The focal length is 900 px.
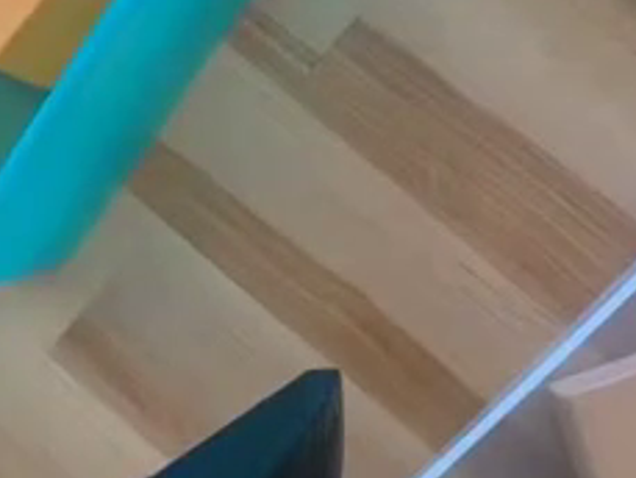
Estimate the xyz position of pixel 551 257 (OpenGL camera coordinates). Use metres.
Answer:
(0.058, -0.004, -0.218)

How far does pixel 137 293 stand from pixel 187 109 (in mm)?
48

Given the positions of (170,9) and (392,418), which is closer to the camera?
(170,9)

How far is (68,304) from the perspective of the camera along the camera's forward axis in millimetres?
236

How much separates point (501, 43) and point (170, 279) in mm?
102

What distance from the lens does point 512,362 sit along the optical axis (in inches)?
8.62

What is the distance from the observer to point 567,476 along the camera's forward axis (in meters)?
0.217

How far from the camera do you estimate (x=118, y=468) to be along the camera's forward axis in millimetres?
232

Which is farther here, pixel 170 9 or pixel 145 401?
pixel 145 401

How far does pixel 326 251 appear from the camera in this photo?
0.228m

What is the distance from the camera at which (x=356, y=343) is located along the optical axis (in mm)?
225

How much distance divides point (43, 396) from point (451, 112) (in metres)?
0.124

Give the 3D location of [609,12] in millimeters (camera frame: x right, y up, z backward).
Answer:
(74, 57, -220)

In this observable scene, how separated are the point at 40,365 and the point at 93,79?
91 mm

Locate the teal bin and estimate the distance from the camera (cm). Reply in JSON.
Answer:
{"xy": [170, 12], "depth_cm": 18.9}

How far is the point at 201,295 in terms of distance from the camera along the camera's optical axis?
232mm

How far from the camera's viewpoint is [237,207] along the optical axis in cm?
23.1
